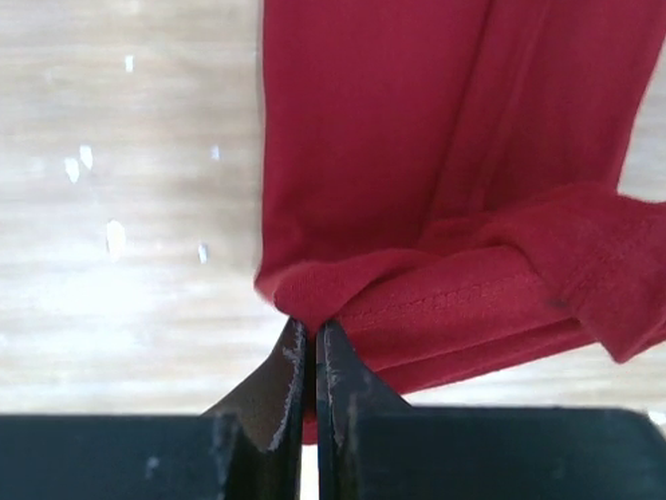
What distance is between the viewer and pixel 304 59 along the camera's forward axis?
26.2 centimetres

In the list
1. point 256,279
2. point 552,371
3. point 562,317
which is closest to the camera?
point 562,317

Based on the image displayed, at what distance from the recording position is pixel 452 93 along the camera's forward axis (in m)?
0.272

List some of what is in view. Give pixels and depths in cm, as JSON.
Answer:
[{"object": "strip", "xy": [433, 103], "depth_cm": 27.2}]

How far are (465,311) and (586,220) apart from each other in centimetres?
4.8

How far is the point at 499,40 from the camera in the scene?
0.875 ft

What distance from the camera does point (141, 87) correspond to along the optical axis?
264mm

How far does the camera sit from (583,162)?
11.29 inches

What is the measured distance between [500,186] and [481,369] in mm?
138

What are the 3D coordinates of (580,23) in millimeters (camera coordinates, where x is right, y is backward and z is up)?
(126, -271, 115)

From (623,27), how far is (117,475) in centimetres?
31.9

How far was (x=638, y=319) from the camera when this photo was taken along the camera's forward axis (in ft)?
0.500

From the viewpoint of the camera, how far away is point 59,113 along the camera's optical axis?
0.263 m

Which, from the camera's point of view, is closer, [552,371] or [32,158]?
[32,158]

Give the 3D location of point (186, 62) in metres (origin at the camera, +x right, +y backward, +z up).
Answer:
(-0.073, -0.263, 0.093)

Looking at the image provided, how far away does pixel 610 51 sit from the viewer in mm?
275

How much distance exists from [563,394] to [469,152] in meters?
0.163

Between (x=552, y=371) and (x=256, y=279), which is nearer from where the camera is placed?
(x=256, y=279)
